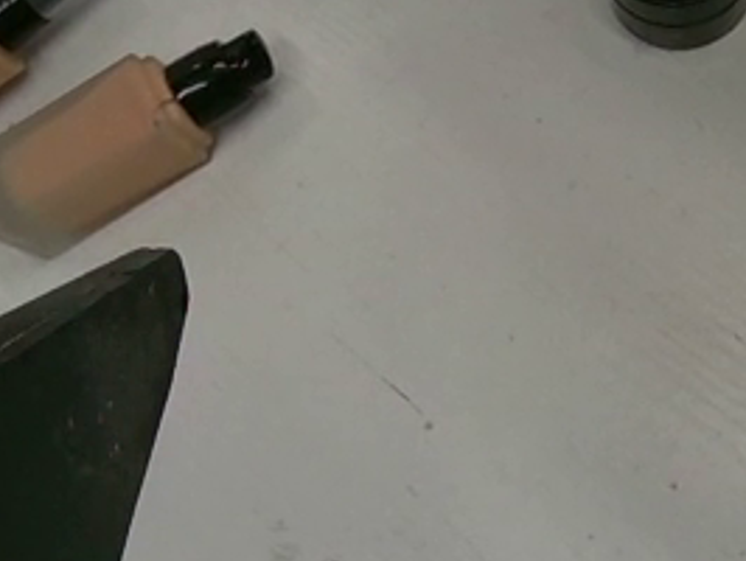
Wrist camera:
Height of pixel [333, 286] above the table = 0 mm
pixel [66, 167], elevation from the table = 29 mm
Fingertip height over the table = 175 mm
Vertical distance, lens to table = 319 mm
